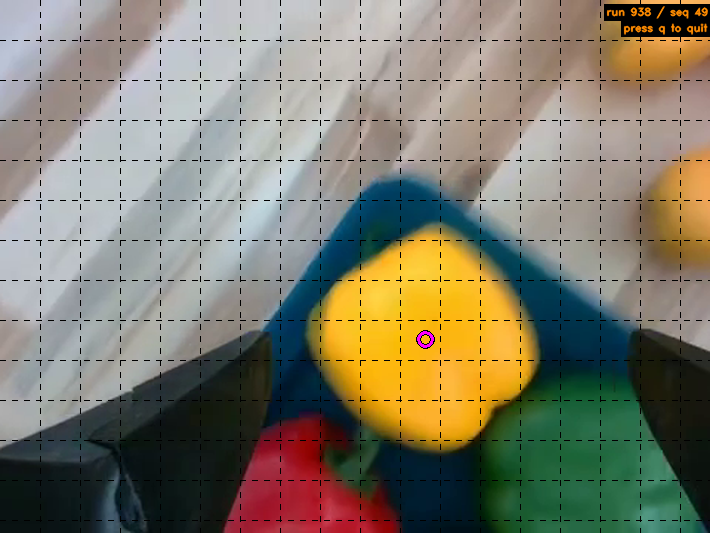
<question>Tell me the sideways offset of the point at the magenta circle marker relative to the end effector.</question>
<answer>0.4 centimetres to the left</answer>
